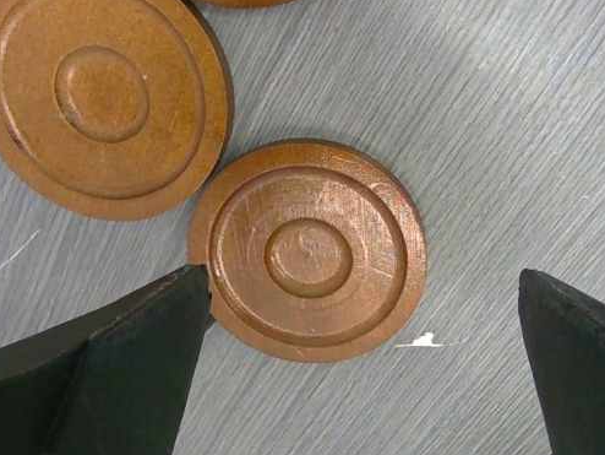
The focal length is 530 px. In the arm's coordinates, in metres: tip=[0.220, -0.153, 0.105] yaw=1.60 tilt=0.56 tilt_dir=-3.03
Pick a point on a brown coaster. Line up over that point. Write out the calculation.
Brown coaster: at (98, 76)
Spot straight below the gripper: (375, 194)
Offset right in the image: about -0.116 m
Offset up in the image: about 0.049 m
Image right, in the arm's axes = (cos(yaw), sin(yaw)) = (cos(1.60), sin(1.60)) = (-0.029, 1.000)
Image up, in the arm's axes = (-sin(yaw), cos(yaw)) = (-1.000, -0.029)
Move = offset right * image right + offset up * image up = -0.116 * (-0.029, 1.000) + 0.049 * (-1.000, -0.029) = (-0.046, -0.117) m
Target = tip + move = (0.220, -0.153) + (-0.046, -0.117) = (0.174, -0.270) m
Distance to move = sqrt((-0.046)^2 + (-0.117)^2) = 0.126 m
Lined up to begin with (within 0.02 m)? 0.126 >= 0.02, so no
